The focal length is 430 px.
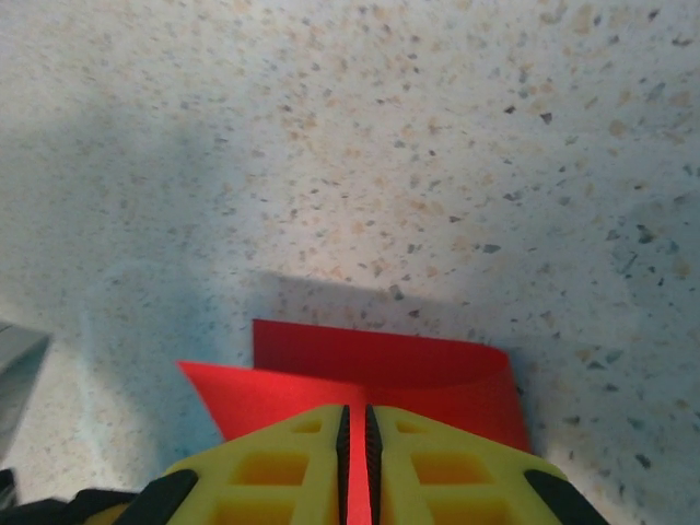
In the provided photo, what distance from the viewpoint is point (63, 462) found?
0.253m

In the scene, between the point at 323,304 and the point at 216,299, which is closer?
the point at 323,304

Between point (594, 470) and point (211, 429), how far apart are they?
13.3cm

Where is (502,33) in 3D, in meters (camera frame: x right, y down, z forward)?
(0.035, -0.054, 0.099)

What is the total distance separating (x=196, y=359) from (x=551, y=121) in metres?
0.149

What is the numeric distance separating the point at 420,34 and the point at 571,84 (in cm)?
4.2

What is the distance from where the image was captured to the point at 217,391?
0.162 m

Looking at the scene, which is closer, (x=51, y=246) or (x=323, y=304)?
(x=323, y=304)

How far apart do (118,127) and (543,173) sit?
19.7 centimetres

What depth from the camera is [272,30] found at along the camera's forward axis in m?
0.143

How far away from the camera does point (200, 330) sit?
0.558 ft

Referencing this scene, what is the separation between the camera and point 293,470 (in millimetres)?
69

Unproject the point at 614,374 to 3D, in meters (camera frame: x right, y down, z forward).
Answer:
(0.054, 0.022, 0.087)

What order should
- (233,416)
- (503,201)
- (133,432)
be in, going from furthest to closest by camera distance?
(133,432) → (233,416) → (503,201)

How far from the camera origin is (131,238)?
0.200 m

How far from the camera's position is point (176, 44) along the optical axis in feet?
0.577

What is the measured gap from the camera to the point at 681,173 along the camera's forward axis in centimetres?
8.0
